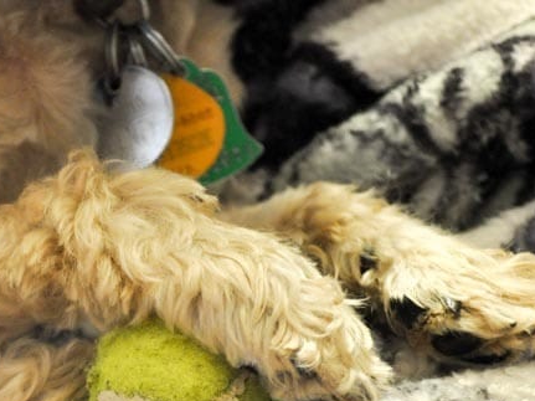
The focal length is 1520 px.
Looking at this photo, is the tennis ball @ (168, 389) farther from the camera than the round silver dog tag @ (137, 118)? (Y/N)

N

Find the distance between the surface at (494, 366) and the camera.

About 47 centimeters.

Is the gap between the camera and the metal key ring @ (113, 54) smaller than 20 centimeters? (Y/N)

N

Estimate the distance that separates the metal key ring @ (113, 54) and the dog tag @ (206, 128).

The distance is about 4 centimeters.

